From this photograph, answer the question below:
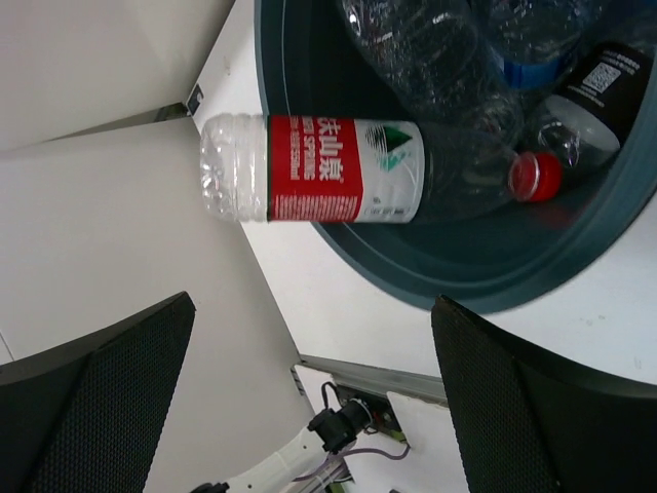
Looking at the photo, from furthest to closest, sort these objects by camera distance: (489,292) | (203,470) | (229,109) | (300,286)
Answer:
(203,470) → (300,286) → (229,109) → (489,292)

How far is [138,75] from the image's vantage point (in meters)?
0.791

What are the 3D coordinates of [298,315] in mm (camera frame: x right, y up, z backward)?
(-74, -153, -977)

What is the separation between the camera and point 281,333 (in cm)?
114.6

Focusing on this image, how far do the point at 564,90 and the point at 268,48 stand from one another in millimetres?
200

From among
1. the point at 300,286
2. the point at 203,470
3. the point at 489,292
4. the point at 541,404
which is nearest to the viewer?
the point at 541,404

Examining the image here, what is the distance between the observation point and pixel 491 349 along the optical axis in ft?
0.309

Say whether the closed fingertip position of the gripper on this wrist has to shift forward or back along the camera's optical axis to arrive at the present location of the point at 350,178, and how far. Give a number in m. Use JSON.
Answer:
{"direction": "forward", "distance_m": 0.076}

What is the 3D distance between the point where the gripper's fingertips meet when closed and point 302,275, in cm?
73.2

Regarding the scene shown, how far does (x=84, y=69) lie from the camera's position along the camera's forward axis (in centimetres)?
68.9

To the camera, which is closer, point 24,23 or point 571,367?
point 571,367

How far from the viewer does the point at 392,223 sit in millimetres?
276

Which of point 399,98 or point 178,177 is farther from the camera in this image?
point 178,177

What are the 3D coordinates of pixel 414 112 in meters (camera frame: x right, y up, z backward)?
(0.055, 0.091, -0.260)

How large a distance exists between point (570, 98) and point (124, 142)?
96.6cm

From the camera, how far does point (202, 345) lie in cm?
101.9

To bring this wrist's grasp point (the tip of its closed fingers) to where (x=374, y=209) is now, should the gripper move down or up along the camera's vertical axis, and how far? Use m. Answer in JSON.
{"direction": "up", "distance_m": 0.042}

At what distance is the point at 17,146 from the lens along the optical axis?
2.762 feet

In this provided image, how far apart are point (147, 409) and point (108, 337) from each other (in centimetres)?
2.7

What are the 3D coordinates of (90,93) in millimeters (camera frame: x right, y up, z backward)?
(-465, 310, -777)

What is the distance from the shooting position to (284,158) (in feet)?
0.714

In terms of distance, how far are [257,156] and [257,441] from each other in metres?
1.031

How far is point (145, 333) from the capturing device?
111 millimetres

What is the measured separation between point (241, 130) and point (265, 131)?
0.013 meters

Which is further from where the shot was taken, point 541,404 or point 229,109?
point 229,109

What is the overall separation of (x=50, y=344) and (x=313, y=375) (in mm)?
595

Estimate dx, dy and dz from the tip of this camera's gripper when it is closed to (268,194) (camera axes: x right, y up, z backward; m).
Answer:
(-0.027, 0.048, -0.071)
